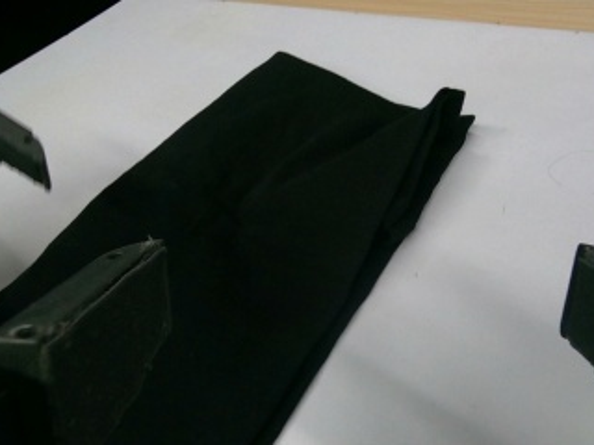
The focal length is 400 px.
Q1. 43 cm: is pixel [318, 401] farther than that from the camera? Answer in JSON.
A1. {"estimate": false}

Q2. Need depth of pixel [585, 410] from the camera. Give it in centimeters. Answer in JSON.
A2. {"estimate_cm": 14.1}

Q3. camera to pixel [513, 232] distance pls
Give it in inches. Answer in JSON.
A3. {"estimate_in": 7.7}

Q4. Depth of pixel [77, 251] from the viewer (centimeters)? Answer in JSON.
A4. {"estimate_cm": 27.2}

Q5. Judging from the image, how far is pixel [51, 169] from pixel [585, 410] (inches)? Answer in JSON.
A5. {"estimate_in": 15.7}

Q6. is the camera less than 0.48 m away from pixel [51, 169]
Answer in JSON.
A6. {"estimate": true}

